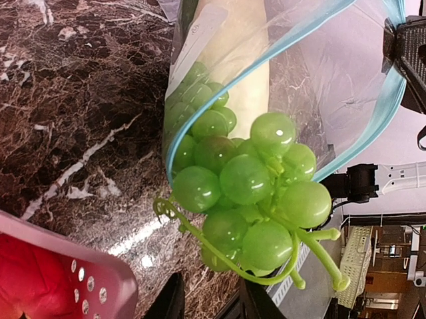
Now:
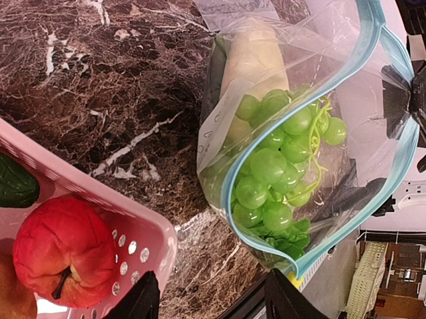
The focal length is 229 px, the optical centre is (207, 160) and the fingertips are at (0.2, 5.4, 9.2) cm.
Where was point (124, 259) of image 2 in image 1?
[85, 297]
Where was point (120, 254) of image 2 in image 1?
[80, 291]
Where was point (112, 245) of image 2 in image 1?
[66, 286]
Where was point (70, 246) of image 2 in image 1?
[16, 296]
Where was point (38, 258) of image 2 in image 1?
out of view
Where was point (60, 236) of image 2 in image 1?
[4, 287]
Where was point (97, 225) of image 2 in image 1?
[46, 266]
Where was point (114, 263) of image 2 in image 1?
[73, 304]
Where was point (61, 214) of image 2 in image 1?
[3, 259]
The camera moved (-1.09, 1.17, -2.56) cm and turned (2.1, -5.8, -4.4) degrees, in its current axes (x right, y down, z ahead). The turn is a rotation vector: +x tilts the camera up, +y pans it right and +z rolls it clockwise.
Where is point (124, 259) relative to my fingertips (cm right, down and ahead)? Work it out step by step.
Match in image 1: (85, 297)
Lens distortion: too large to triangulate
Depth ≈ 12.5 cm
Right of the camera ≈ -5.1 cm
Down from the camera ≈ 6.1 cm
From the fingertips = (right, down, depth) - fingertips = (-5.1, 6.1, 12.5) - (0.2, 5.4, 9.2) = (-5.3, 0.7, 3.3) cm
Between the fingers? no
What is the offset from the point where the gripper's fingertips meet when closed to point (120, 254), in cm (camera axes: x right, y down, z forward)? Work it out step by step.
Match in image 1: (80, 291)
Lens distortion: too large to triangulate
Depth ≈ 13.1 cm
Right of the camera ≈ -5.6 cm
Down from the camera ≈ 6.1 cm
From the fingertips = (right, down, depth) - fingertips = (-5.6, 6.1, 13.1) - (0.2, 5.4, 9.2) = (-5.8, 0.7, 3.9) cm
Between the fingers? no
